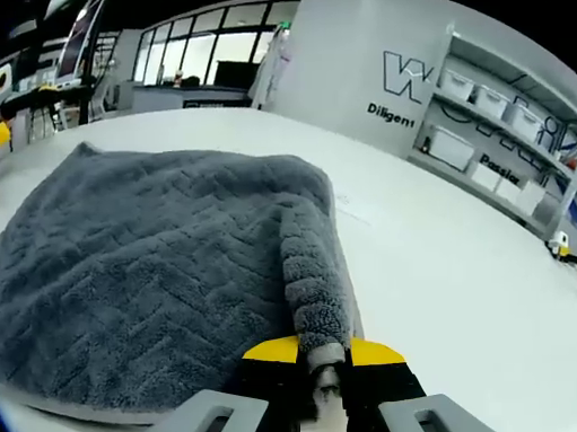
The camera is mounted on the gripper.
<question>How much distance lies between the surface at 309,37 and the surface at 195,102, point to point? A rough figure will do. Use a full sentence.</question>
<answer>Measured point to point, the surface at 309,37 and the surface at 195,102 are 1.4 meters apart.</answer>
<question>Please tell me the depth of the surface at 195,102 as seen from the camera. A rough figure will do. Use a full sentence.</question>
<answer>The distance between the camera and the surface at 195,102 comes out to 2.0 meters.</answer>
<question>Is distance camera to the surface at 309,37 smaller than 3 meters?</question>
<answer>yes</answer>
<question>Compute the depth of the surface at 453,173 in camera coordinates. A rough figure will do. Use a full sentence.</question>
<answer>Along the camera's viewing axis, the surface at 453,173 is 1.5 meters out.</answer>
<question>What is the true 3D distance from the surface at 453,173 to the surface at 323,63? A rough figure will do. Use a full sentence.</question>
<answer>The 3D distance between the surface at 453,173 and the surface at 323,63 comes to 1.8 meters.</answer>
